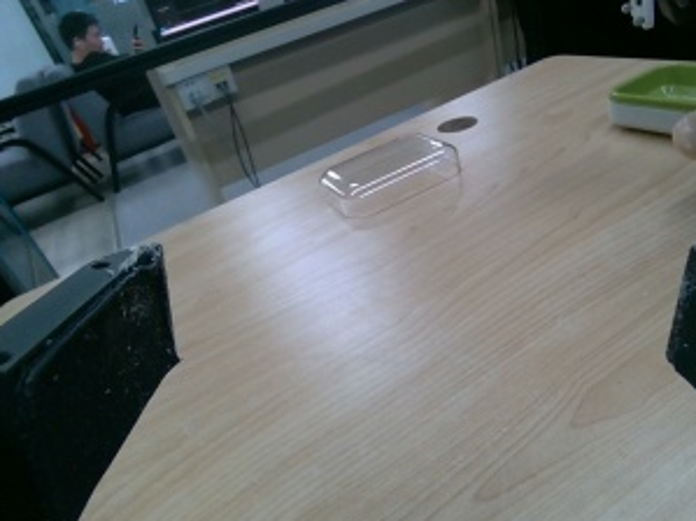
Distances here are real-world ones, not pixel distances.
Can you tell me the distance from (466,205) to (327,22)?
4.031 ft

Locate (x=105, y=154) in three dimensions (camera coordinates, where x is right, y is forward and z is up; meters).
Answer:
(-1.411, 2.992, 0.620)

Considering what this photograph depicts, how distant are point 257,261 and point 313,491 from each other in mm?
260

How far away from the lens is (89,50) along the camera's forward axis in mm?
2969

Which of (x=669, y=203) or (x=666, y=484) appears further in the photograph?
(x=669, y=203)

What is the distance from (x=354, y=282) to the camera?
40.3 cm

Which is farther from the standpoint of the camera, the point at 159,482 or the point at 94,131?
the point at 94,131

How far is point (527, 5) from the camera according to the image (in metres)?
1.233

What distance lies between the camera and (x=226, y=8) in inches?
122.59

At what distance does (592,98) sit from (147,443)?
1.822ft

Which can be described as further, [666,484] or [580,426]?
[580,426]

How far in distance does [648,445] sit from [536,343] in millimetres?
83

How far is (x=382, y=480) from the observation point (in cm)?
25.2

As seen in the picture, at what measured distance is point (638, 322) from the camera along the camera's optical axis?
0.927 feet

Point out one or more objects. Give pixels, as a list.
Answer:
- dish [664,89]

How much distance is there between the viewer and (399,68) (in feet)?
5.459

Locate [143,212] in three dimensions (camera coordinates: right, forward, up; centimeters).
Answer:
(-103.9, 260.6, 24.4)

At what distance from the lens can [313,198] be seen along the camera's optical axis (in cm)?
56.4
